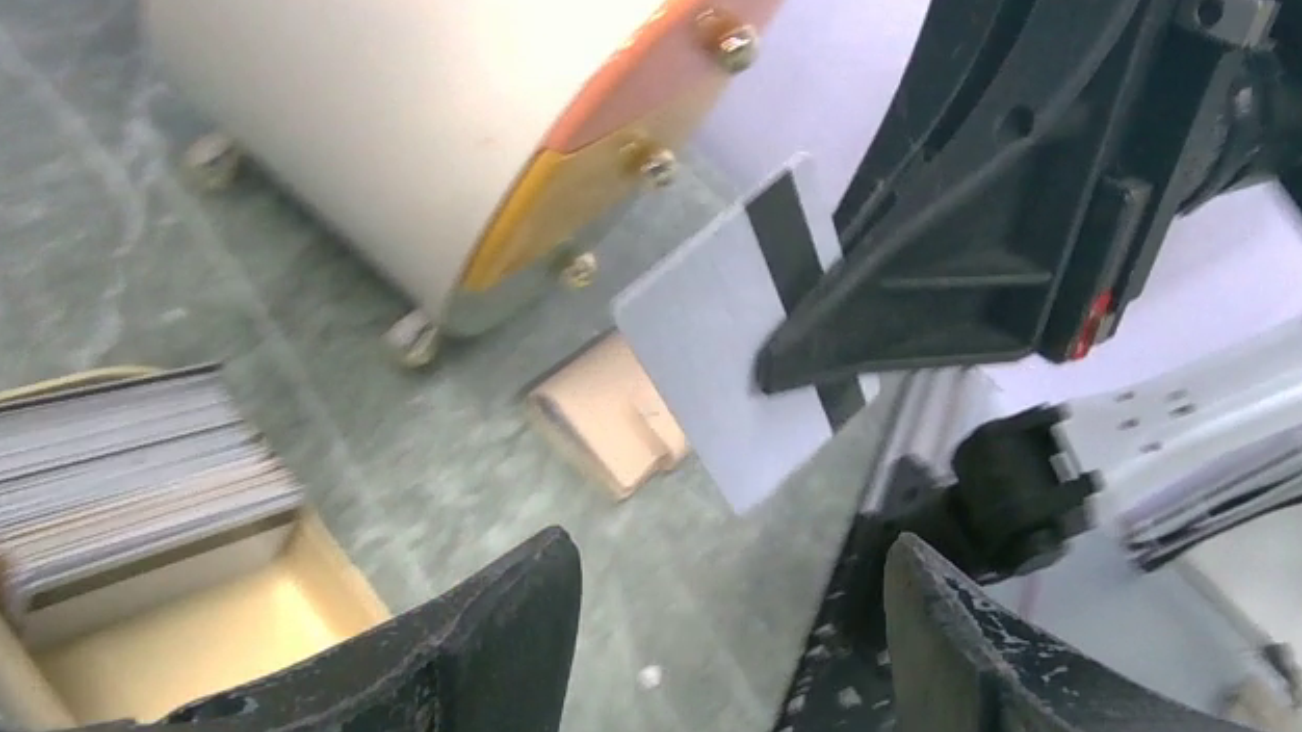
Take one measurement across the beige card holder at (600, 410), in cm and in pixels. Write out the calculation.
Physical span ~ 8.0 cm
Opposite edges: (568, 363), (646, 481)
Span in pixels = sqrt((646 - 568)**2 + (481 - 363)**2) = 141 px
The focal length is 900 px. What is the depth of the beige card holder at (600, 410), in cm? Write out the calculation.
Depth = focal length * physical span / span in pixels = 900 * 8.0 / 141 = 51.1 cm
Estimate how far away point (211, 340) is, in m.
0.399
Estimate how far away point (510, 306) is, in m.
0.475
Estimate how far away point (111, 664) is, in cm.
31.0
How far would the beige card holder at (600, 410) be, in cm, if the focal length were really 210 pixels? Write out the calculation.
Depth = focal length * physical span / span in pixels = 210 * 8.0 / 141 = 11.9 cm
